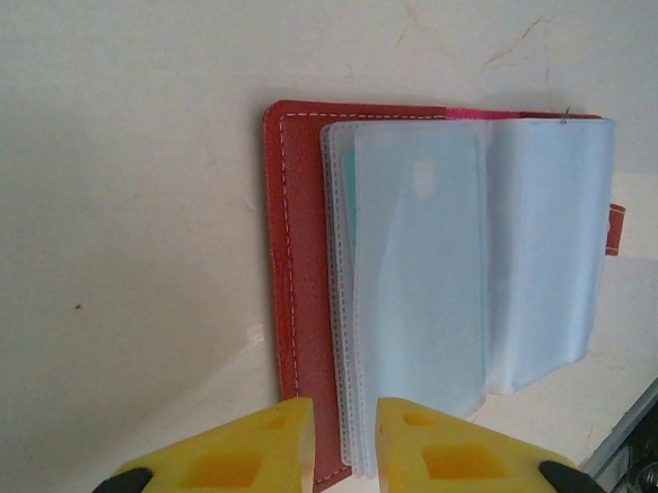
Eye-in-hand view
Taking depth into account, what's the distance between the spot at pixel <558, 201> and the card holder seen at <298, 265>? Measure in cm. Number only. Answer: 9.9
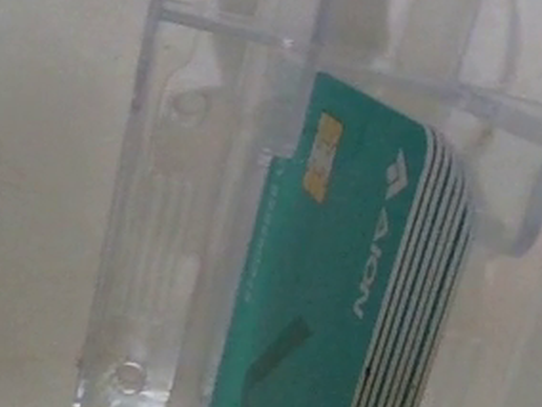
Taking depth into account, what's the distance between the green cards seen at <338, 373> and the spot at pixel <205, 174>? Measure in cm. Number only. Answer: 7.1
